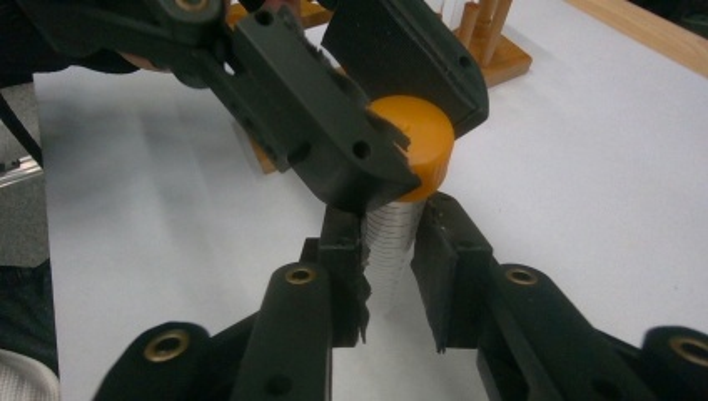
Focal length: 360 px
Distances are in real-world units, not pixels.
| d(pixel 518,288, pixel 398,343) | 13.7 cm |
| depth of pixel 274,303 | 6.2 cm |
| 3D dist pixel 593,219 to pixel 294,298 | 23.4 cm |
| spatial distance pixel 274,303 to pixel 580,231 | 22.6 cm |
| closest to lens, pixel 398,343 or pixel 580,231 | pixel 398,343 |
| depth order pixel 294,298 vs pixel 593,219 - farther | pixel 593,219 |
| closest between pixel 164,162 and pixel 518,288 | pixel 518,288 |
